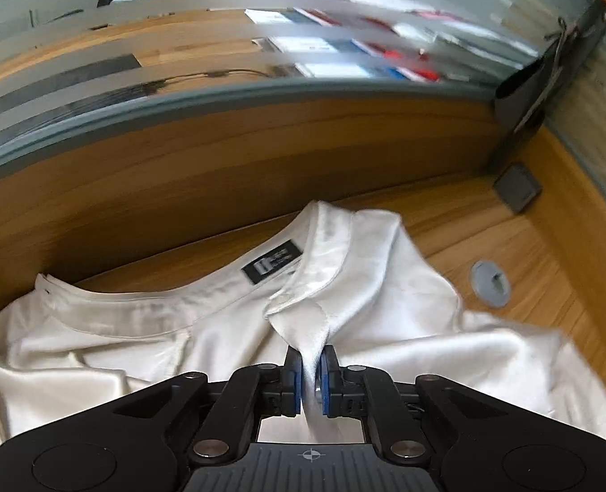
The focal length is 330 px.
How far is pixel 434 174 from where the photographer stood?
1.366ft

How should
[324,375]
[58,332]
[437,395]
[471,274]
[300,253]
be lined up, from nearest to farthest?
[437,395] < [324,375] < [58,332] < [300,253] < [471,274]

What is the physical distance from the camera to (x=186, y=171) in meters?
0.224

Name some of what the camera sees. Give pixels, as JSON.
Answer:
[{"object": "shirt", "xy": [378, 318]}]

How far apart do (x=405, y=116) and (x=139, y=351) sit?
30.1 cm

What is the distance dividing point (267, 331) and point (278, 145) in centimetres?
14.7

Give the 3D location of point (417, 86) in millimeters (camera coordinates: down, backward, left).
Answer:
(-143, -258, -99)

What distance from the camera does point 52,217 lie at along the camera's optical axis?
18.5cm

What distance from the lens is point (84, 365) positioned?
0.674 ft

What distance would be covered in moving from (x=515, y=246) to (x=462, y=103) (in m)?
0.226

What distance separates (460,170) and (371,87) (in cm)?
26.8

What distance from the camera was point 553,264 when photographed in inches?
15.67

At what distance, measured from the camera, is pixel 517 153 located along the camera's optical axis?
39.9cm

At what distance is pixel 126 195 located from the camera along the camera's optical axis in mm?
212

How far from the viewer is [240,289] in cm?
27.7

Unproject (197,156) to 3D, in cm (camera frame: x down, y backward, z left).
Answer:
(-6.3, -21.8, 7.3)

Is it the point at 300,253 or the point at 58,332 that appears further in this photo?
the point at 300,253

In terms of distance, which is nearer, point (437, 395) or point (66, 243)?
point (437, 395)
